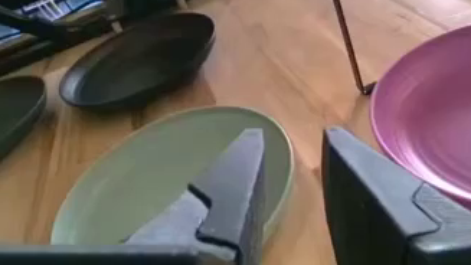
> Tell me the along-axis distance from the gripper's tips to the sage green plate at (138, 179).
23.8 centimeters
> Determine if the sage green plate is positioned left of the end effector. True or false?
True
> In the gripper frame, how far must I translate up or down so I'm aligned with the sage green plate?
16.9 centimeters down
